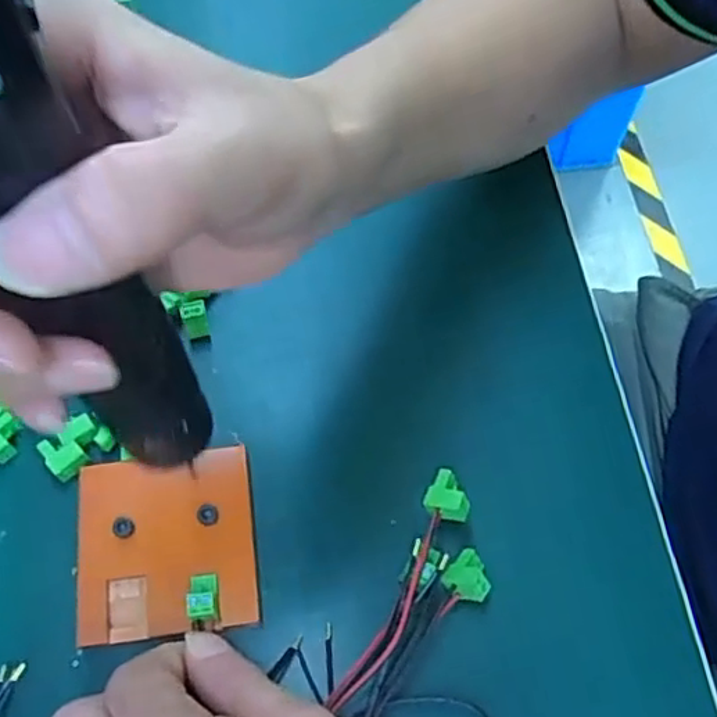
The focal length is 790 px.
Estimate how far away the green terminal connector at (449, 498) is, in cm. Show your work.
Edges: (446, 467), (446, 521)
Physical size ~ 2.2 cm
Size in pixels = 521 - 467 = 54 px
Distance = focal length * physical size / size in pixels = 790 * 2.2 / 54 = 32.2 cm
